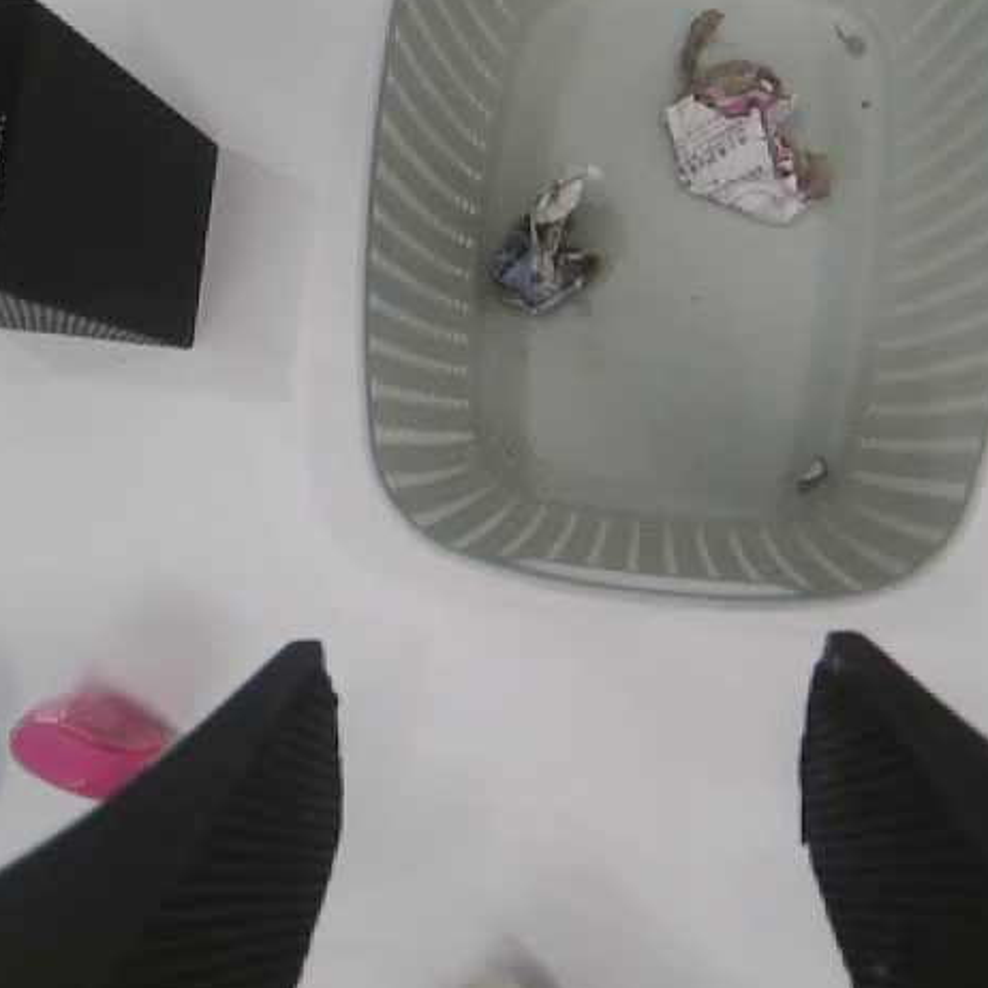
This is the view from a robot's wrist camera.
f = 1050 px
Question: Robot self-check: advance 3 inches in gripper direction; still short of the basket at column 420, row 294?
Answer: Yes

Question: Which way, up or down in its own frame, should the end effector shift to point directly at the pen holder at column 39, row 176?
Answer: Shift up.

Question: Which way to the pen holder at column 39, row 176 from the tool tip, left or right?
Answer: Left, judging by the image.

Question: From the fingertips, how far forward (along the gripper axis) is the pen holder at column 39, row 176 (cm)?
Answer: Around 16.2 centimetres to go.

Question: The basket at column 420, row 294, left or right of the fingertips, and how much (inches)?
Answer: Looks like 1.5 inches to the left.

